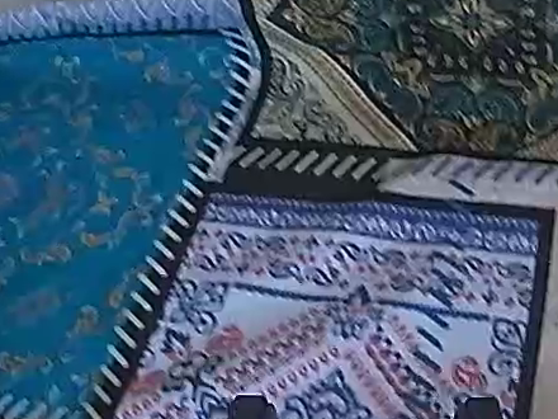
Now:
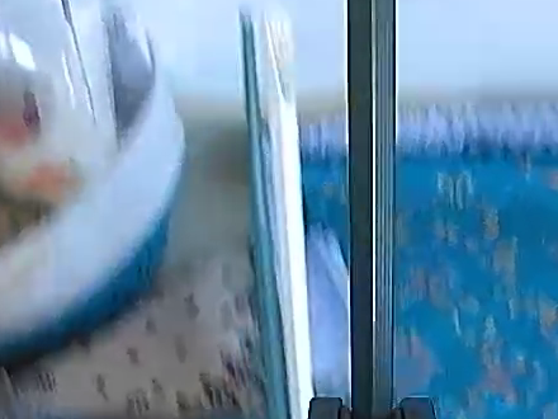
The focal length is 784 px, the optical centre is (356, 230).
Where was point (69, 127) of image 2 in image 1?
out of view
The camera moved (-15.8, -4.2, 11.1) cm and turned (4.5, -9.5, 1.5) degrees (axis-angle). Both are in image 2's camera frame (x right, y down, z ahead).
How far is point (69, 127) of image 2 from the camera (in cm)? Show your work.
In image 1: out of view, so can't triangulate
Depth by eye ≈ 31.3 cm
